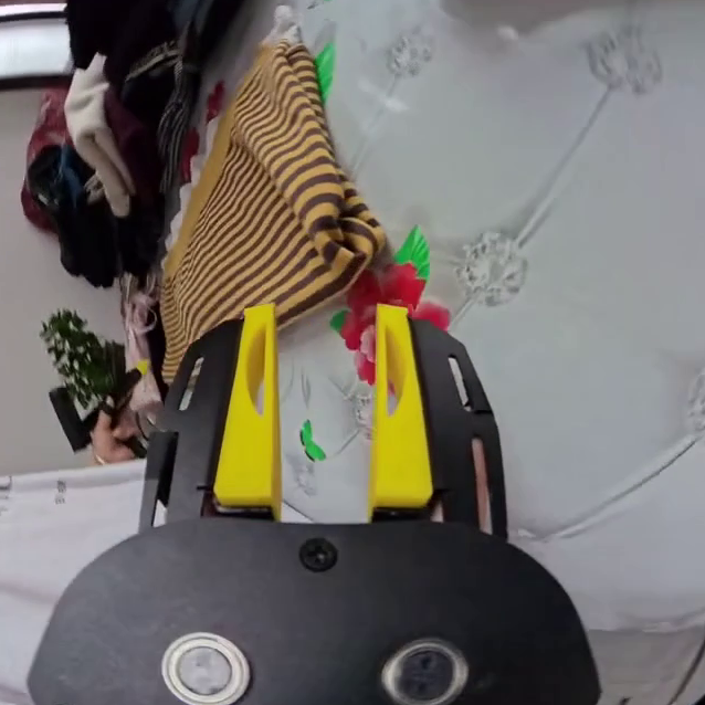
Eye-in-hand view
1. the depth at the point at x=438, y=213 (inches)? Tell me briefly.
Seen from the camera, the point at x=438, y=213 lies at a depth of 4.9 inches.
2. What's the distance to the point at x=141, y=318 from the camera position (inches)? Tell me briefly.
The estimated depth of the point at x=141, y=318 from the camera is 24.3 inches.
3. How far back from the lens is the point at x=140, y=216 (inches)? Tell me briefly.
The camera sees the point at x=140, y=216 at a depth of 20.8 inches.
